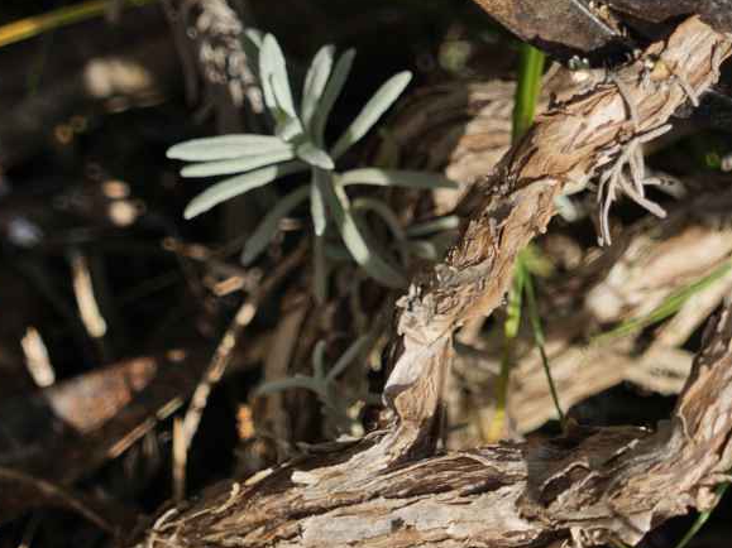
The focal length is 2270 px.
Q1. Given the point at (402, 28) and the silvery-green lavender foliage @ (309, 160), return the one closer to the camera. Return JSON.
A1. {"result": "silvery-green lavender foliage @ (309, 160)"}

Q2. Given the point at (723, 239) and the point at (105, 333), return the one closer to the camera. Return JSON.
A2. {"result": "point at (723, 239)"}

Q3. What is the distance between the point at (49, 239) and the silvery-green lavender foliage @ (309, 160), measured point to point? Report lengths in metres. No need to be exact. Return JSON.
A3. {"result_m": 0.16}

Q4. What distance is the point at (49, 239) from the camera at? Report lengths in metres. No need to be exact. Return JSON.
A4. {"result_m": 0.54}

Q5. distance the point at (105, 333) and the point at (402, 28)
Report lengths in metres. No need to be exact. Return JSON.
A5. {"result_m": 0.10}

